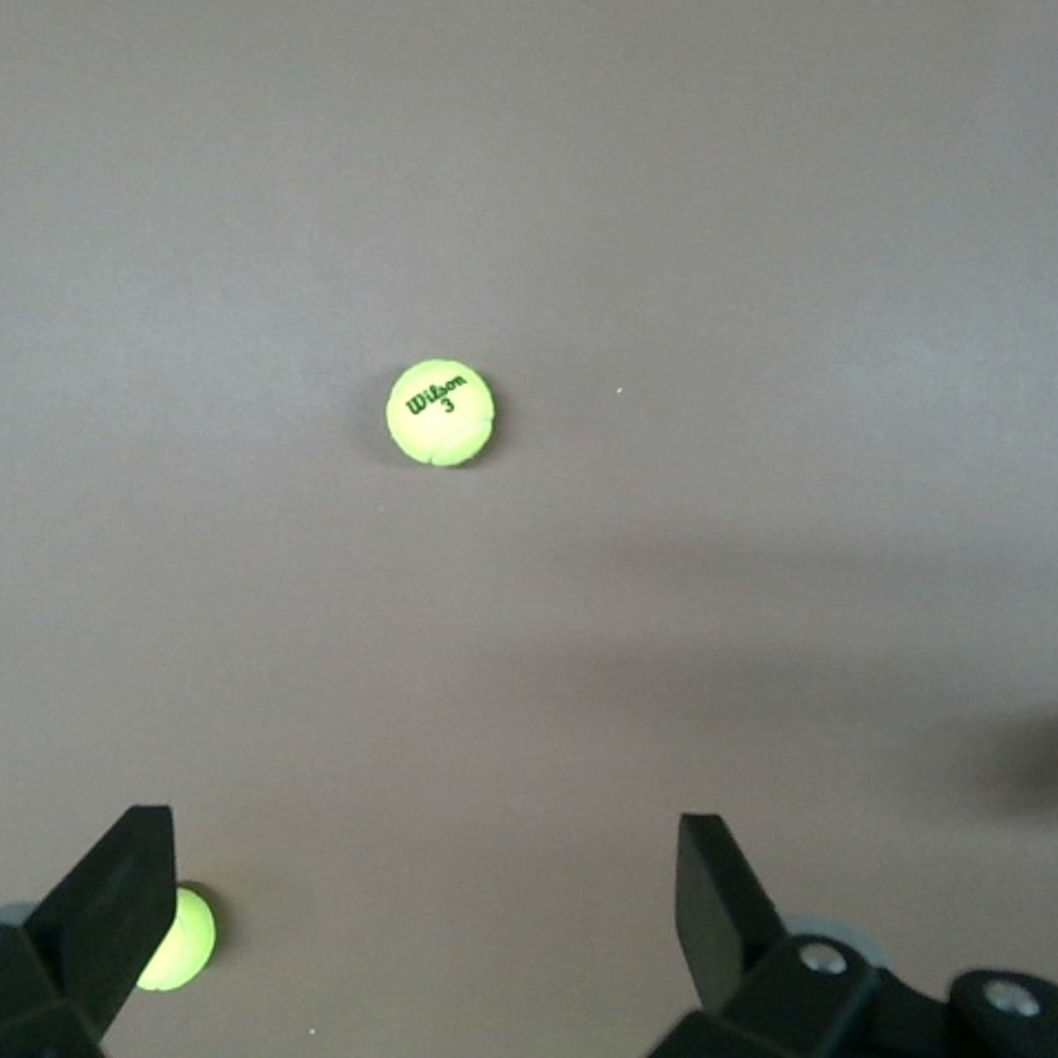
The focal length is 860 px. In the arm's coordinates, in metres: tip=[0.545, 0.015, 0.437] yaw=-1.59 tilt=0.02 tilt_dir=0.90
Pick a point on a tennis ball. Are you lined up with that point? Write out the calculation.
Tennis ball: at (441, 402)
Spot straight below the gripper: (478, 579)
Error right in the image ≈ -0.019 m
Error up in the image ≈ 0.120 m
Image right, in the arm's axes = (cos(yaw), sin(yaw)) = (cos(-1.59), sin(-1.59)) = (-0.019, -1.000)
Image up, in the arm's axes = (-sin(yaw), cos(yaw)) = (1.000, -0.019)
Move = error right * image right + error up * image up = -0.019 * (-0.019, -1.000) + 0.120 * (1.000, -0.019) = (0.120, 0.017) m
Goal = tip + move = (0.545, 0.015) + (0.120, 0.017) = (0.665, 0.032) m
Length of the move = sqrt(0.120^2 + 0.017^2) = 0.121 m
Lined up (within 0.02 m)? 0.121 >= 0.02, so no
